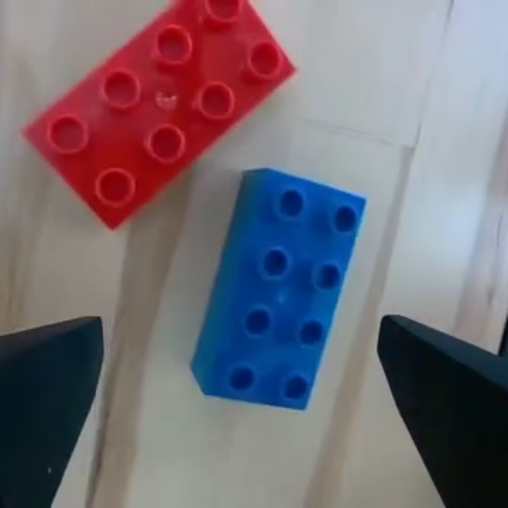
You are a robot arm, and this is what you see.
Picture this frame reflected across its horizontal center line. On which side of the red block at pixel (160, 105), right or left, does the blue block at pixel (280, 288) land?
(A) right (B) left
A
Which would a vertical shutter slit moving right-to-left across the frame expose last, the blue block at pixel (280, 288) or the red block at pixel (160, 105)?
(A) the red block (B) the blue block
A
Looking from the bottom of the picture upward, is the red block at pixel (160, 105) seen earlier than the blue block at pixel (280, 288)?
(A) no (B) yes
A
